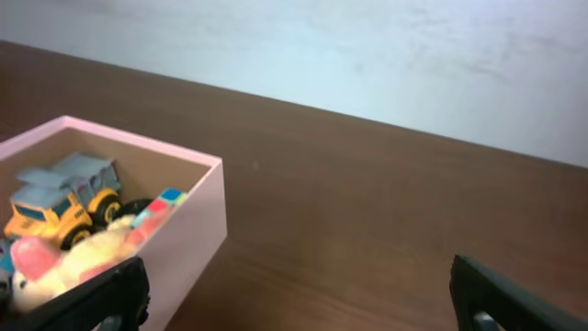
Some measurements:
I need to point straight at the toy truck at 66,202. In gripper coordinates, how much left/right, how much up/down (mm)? left 207 / down 73
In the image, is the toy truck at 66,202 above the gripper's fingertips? yes
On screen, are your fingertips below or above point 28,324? above
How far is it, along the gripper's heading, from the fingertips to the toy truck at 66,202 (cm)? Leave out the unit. 15.8
